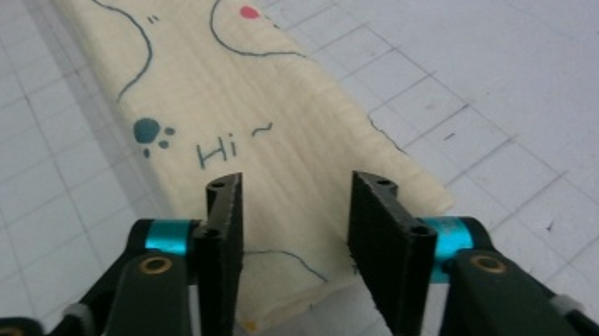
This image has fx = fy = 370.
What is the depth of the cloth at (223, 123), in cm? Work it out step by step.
Actual size ≈ 7.4 cm
Edges: (148, 171), (318, 64)
Apparent size = √((318 − 148)² + (171 − 64)²) = 201 px
Distance = focal length × actual size / apparent size = 370 × 7.4 / 201 = 13.6 cm
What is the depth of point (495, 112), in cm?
13.7
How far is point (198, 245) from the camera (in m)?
0.070
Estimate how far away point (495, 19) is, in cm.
15.9
